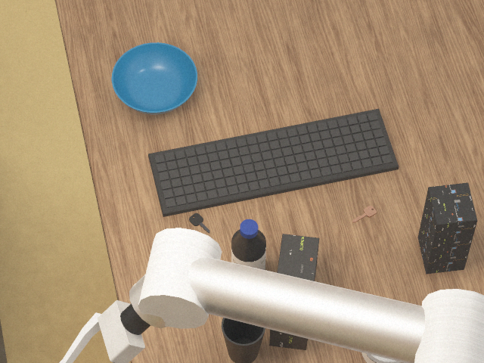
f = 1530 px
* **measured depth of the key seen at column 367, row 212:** 2.72 metres
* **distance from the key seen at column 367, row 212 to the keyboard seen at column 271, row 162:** 0.19 metres
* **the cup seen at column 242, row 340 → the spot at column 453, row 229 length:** 0.40 metres
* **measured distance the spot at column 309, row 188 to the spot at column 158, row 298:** 0.66 metres
